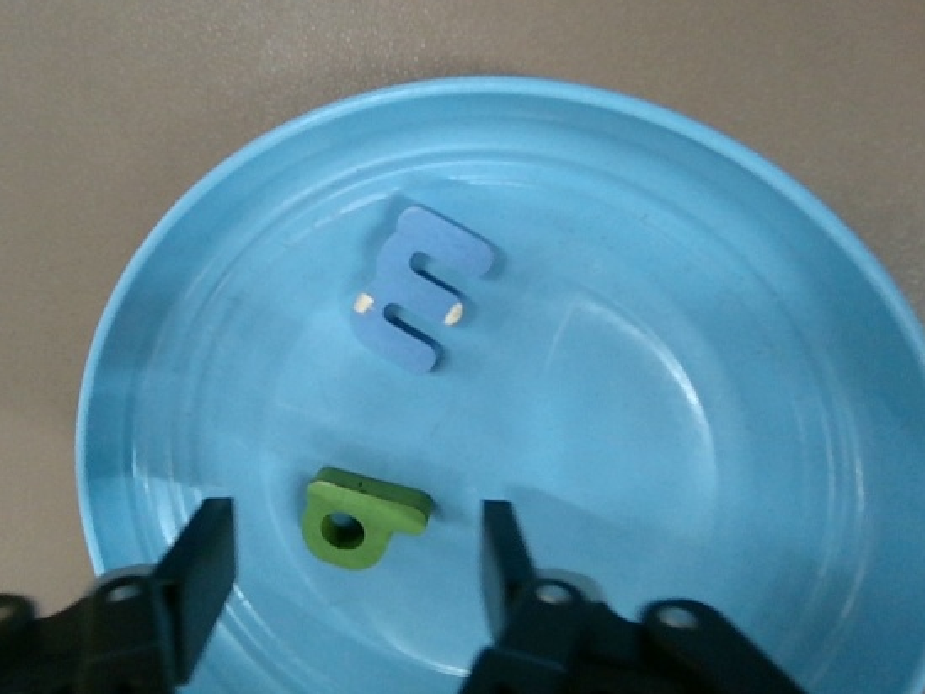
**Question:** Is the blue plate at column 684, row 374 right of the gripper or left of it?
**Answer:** right

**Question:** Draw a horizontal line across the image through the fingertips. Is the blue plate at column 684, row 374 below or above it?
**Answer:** above

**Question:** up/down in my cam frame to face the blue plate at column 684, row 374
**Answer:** up

